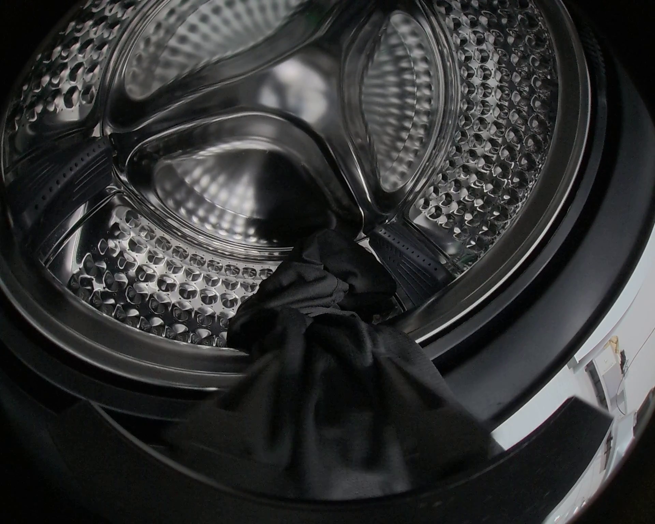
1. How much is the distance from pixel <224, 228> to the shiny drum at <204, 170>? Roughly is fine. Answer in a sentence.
The real-world distance between pixel <224, 228> and the shiny drum at <204, 170> is approximately 9 centimeters.
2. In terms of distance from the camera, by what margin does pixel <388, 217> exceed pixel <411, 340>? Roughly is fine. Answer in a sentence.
Pixel <388, 217> sits deeper in the scene than pixel <411, 340>, by 23 centimeters.
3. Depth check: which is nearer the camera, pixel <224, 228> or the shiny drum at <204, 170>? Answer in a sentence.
Of the two, pixel <224, 228> and the shiny drum at <204, 170>, the one nearest the camera is the shiny drum at <204, 170>.
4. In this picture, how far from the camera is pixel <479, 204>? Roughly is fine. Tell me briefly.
The camera sees pixel <479, 204> at a depth of 20 centimeters.
